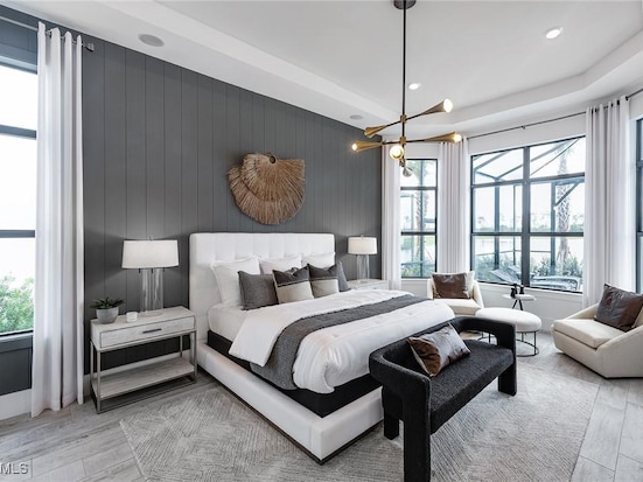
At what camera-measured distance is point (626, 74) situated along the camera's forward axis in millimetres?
3577

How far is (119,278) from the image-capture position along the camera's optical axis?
3.15 metres

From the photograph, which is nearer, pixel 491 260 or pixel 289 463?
pixel 289 463

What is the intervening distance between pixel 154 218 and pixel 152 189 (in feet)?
0.98

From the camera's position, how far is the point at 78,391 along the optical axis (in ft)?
9.09

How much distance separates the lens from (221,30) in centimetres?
315

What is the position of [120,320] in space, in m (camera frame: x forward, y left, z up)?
(2.90, 1.78, -0.71)

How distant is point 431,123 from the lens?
5.28 meters

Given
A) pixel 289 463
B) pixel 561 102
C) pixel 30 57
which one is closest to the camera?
pixel 289 463

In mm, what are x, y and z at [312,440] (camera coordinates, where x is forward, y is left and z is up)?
(2079, 59, -1277)

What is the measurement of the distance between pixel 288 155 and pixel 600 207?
4.21 meters

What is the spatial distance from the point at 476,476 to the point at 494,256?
14.3ft

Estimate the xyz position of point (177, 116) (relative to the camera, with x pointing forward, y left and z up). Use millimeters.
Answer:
(3503, 1544, 1344)

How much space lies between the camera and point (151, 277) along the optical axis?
10.7ft

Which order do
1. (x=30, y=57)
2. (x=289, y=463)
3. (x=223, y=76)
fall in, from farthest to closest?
(x=223, y=76)
(x=30, y=57)
(x=289, y=463)

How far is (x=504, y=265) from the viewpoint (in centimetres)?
550

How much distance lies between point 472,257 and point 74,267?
572cm

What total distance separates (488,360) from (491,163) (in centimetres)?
415

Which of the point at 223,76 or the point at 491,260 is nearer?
the point at 223,76

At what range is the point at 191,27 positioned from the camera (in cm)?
299

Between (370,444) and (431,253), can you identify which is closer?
(370,444)

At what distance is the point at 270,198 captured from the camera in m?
4.27

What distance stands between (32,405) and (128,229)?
1.60m
